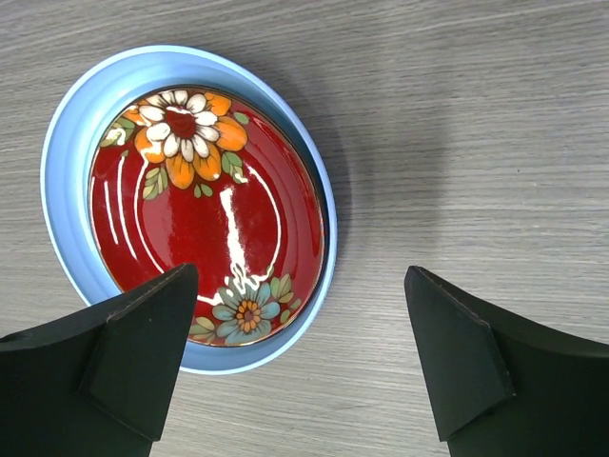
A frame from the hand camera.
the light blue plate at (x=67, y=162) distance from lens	0.236 meters
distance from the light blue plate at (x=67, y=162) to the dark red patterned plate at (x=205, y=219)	0.099 meters
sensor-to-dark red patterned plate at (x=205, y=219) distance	0.226 meters
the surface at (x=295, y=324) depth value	0.215 meters
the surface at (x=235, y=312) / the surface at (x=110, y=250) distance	0.093 meters
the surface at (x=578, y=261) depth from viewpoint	0.186 meters
